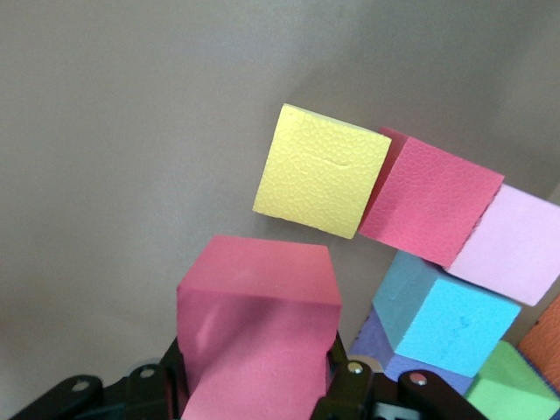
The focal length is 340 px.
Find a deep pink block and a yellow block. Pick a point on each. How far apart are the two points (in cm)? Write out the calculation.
Deep pink block: at (259, 304), depth ≈ 11.9 cm
Yellow block: at (325, 161), depth ≈ 17.5 cm
Offset across the image ≈ 6.6 cm
Depth offset = 17.5 − 11.9 = 5.6 cm
Straight-line distance = √(offset across the image² + depth offset²) = √(6.6² + 5.6²) = 8.7 cm
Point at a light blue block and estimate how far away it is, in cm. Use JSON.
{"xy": [442, 321], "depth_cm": 20.8}
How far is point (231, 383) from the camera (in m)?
0.128
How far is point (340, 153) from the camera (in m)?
0.174
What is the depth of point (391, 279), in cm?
25.5
